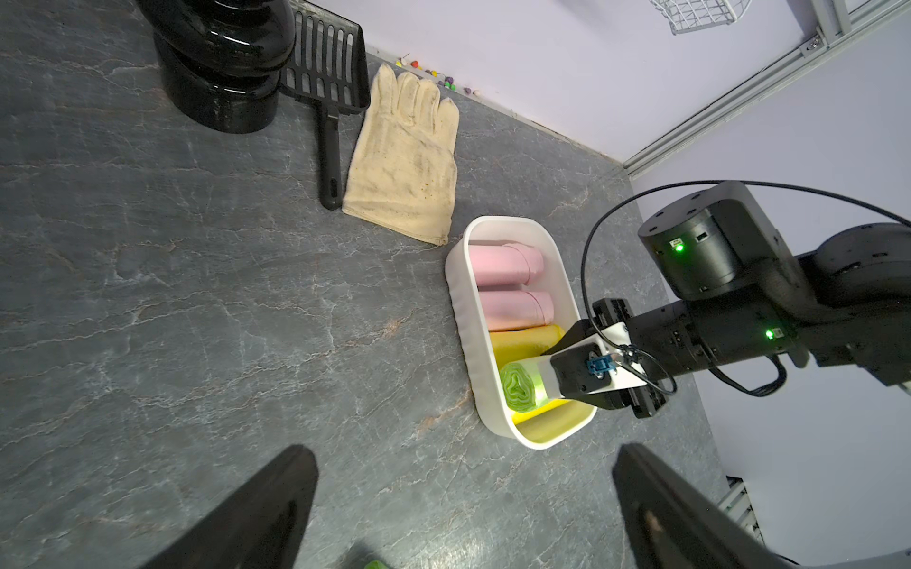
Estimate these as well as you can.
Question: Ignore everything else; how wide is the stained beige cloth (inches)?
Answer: approximately 5.3 inches

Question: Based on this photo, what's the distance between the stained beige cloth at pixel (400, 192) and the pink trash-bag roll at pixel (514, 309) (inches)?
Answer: approximately 7.6 inches

